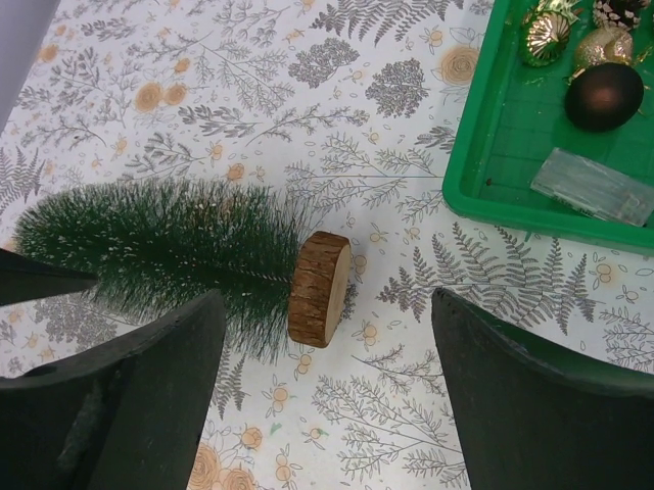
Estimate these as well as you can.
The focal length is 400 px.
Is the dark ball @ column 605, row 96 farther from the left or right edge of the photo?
Left
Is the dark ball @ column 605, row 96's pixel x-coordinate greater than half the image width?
Yes
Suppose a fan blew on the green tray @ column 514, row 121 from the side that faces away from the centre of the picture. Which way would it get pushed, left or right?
Left
